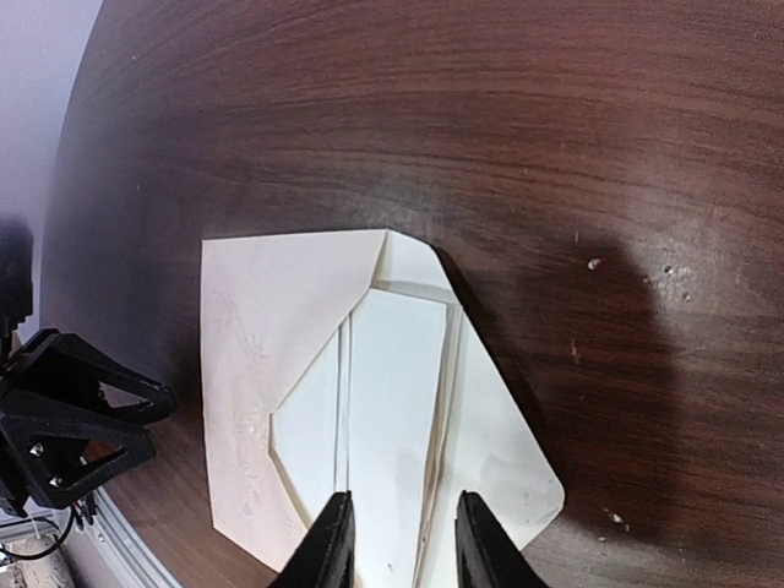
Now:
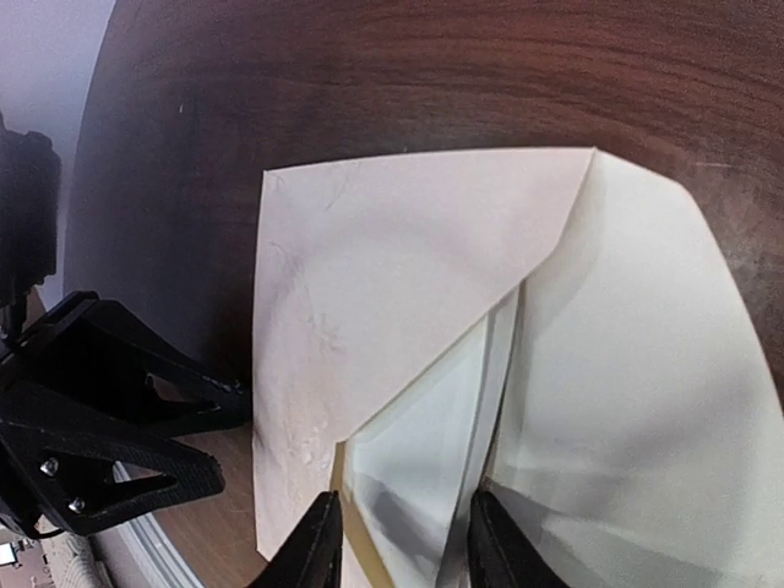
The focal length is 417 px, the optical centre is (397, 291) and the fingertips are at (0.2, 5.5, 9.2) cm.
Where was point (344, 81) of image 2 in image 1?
[242, 178]
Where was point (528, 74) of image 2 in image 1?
[337, 173]
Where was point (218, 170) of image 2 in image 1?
[167, 238]
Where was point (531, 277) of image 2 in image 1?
[357, 305]
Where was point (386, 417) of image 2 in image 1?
[294, 393]
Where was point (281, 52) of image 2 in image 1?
[204, 151]
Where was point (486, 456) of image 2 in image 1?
[346, 408]
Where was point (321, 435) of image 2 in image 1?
[259, 412]
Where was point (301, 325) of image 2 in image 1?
[239, 344]
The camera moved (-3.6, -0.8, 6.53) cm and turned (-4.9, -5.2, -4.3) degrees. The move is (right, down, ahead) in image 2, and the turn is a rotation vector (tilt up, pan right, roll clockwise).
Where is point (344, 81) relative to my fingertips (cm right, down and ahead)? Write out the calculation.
Same point in image 1: (242, 178)
Lens distortion: too large to triangulate
Estimated depth ≈ 11.8 cm
Right of the camera ≈ -1.7 cm
Down from the camera ≈ -6.6 cm
Offset = (right, down, depth) - fingertips = (-1.7, -6.6, 11.8) - (0.2, 5.5, 9.2) = (-1.9, -12.1, 2.6) cm
Would closing now pinch that exact spot? no
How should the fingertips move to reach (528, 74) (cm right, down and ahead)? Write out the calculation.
Same point in image 1: (337, 173)
Lens distortion: too large to triangulate
Estimated depth ≈ 8.5 cm
Right of the camera ≈ 3.1 cm
Down from the camera ≈ -5.1 cm
Offset = (right, down, depth) - fingertips = (3.1, -5.1, 8.5) - (0.2, 5.5, 9.2) = (2.9, -10.6, -0.7) cm
Would closing now pinch that exact spot? no
